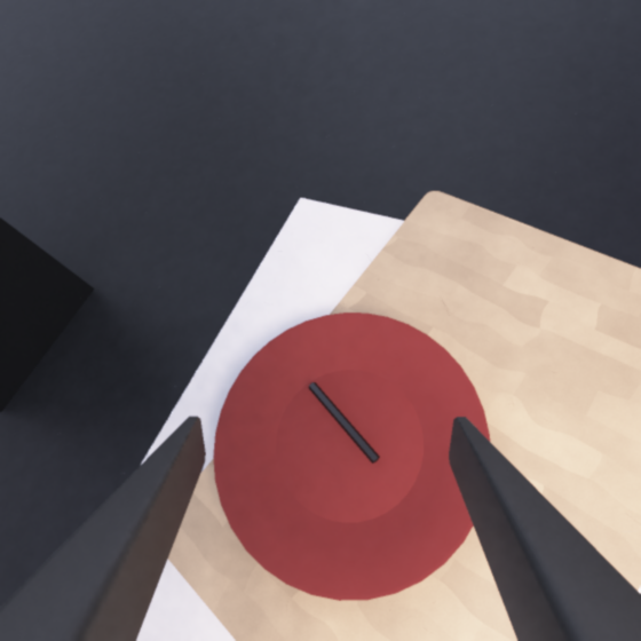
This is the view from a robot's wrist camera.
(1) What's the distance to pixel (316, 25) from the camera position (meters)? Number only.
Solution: 2.3
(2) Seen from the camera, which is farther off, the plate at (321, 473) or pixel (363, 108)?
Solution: pixel (363, 108)
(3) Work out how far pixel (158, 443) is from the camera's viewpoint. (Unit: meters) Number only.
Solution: 0.3
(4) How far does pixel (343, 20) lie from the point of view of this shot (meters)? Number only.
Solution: 2.3
